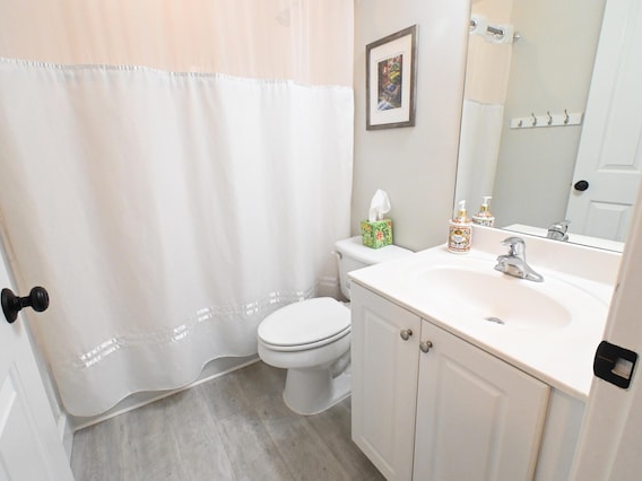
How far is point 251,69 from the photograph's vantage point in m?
1.45

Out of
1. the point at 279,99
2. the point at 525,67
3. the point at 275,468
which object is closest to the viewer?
the point at 525,67

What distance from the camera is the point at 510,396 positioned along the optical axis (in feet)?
2.19

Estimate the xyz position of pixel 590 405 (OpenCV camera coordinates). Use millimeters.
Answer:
(347, 213, 409)

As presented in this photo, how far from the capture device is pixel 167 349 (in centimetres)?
151

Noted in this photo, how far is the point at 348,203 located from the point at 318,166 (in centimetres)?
28

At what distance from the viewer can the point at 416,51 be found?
1.33 m

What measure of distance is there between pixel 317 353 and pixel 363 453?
0.43 metres

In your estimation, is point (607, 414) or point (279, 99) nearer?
point (607, 414)

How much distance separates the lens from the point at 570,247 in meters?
0.99

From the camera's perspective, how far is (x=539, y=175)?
1.07 meters

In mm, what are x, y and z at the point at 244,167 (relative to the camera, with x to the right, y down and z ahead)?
(-353, -339, 1512)

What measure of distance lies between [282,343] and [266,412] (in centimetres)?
46

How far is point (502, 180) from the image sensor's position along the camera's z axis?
1178 mm

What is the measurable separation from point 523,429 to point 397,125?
4.10ft

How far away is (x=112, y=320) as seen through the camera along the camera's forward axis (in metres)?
1.40

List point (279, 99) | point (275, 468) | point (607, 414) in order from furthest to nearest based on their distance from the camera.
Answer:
point (279, 99)
point (275, 468)
point (607, 414)

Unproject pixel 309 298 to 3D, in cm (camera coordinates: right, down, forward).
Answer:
(-7, 33, 185)

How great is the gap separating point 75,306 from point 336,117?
1.44 m

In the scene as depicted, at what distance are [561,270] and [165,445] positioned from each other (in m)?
1.69

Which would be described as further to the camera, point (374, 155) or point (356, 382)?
point (374, 155)

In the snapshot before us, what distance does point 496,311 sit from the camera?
1.02 meters

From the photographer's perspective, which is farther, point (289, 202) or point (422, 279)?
point (289, 202)
